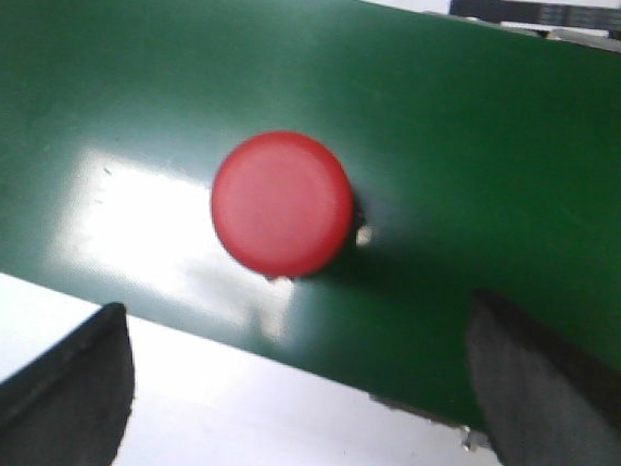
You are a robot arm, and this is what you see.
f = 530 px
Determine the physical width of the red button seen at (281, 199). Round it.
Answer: about 3 cm
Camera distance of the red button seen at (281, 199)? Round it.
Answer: about 13 cm
